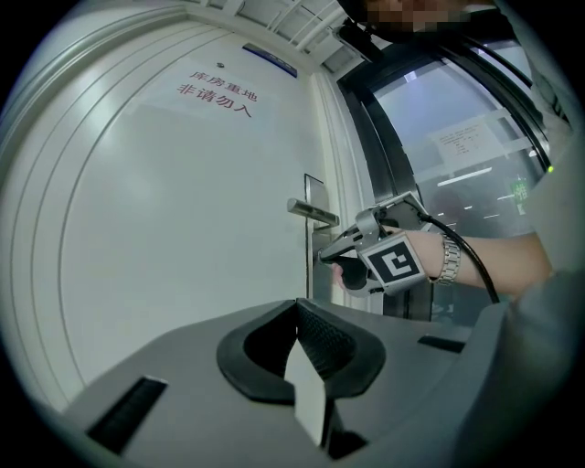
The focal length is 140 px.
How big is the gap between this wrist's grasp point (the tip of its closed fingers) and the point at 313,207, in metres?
0.15

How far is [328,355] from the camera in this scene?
0.222 ft

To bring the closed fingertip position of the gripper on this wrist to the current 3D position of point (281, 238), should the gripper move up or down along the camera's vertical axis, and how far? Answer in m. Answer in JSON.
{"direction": "up", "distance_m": 0.044}

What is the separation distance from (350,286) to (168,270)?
0.867 ft

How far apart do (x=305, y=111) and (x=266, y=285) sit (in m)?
0.55

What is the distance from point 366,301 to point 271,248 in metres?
0.30

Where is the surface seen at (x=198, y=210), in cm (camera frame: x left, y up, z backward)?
(13.7, 3.3, -17.9)

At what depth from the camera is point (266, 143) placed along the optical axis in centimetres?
27.2

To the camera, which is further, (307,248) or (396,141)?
(396,141)

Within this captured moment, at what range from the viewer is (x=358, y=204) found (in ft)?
1.24

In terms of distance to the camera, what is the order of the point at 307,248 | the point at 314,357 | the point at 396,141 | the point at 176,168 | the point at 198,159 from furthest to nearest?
the point at 396,141, the point at 307,248, the point at 198,159, the point at 176,168, the point at 314,357

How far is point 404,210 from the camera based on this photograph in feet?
0.59

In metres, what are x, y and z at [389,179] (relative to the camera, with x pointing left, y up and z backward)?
(-0.446, 0.246, -0.534)

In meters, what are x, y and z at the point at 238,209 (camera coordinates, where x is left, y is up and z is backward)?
(0.090, 0.038, -0.217)

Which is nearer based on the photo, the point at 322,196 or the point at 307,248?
the point at 307,248

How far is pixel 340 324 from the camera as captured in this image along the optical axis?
67mm

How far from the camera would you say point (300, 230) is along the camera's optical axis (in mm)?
290

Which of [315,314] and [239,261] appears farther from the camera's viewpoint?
[239,261]

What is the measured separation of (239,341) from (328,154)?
0.47m

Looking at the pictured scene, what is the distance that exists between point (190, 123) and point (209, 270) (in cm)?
25.8

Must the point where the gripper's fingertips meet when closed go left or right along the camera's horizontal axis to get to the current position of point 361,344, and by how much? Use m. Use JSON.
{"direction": "right", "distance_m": 0.024}

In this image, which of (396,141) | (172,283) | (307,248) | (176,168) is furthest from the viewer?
(396,141)

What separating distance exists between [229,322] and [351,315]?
7.4 centimetres

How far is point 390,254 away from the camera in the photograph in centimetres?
13.3

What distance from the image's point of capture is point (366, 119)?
0.63 m

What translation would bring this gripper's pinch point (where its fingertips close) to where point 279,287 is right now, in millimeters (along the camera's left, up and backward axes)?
(32, -45, -129)

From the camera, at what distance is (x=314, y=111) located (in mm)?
434
